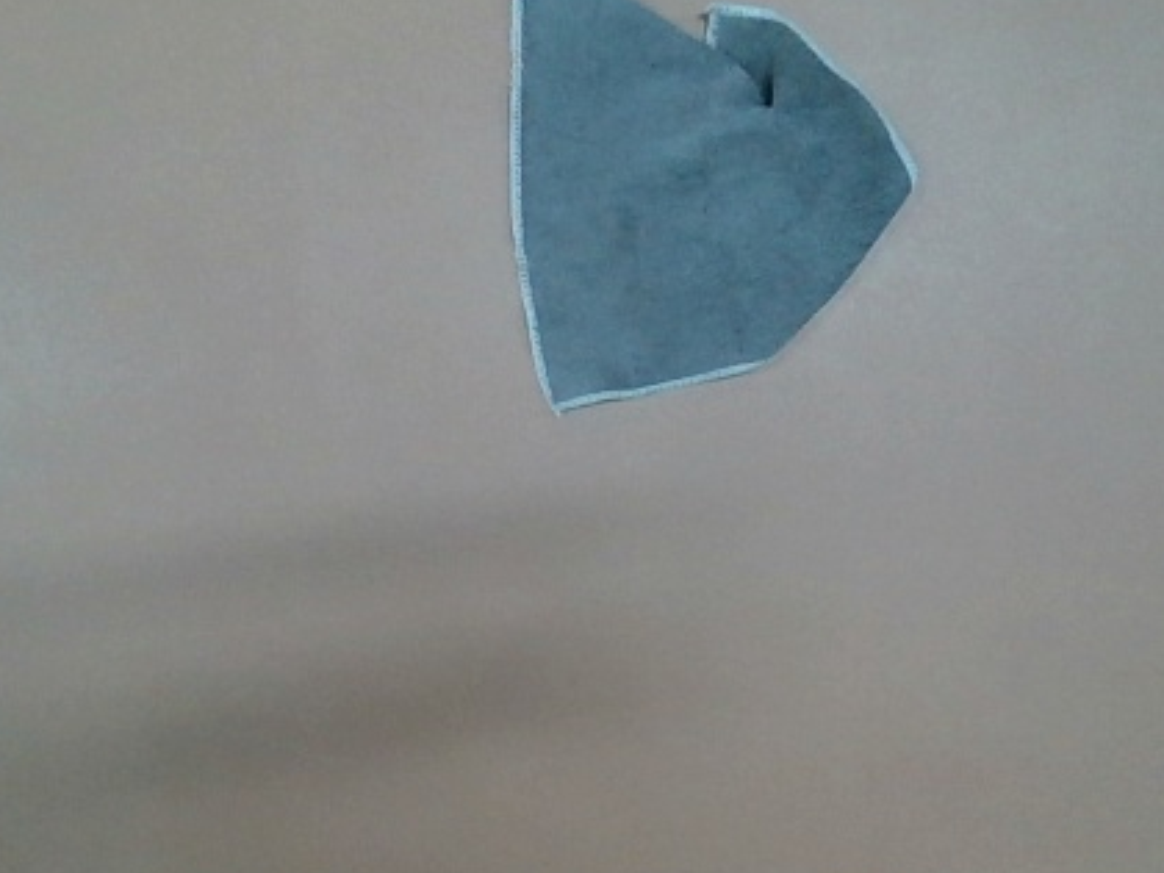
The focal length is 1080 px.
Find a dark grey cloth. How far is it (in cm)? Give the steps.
Pixel: (702, 187)
Edge pixels: (514, 194), (907, 194)
Size in pixels = 907 − 514 = 393 px
Physical size ≈ 22.2 cm
Depth = focal length × physical size ÷ size in pixels = 1080 × 22.2 ÷ 393 = 61.0 cm
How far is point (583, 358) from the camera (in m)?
0.621
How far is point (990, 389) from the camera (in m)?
0.622
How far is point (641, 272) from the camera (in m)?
0.613
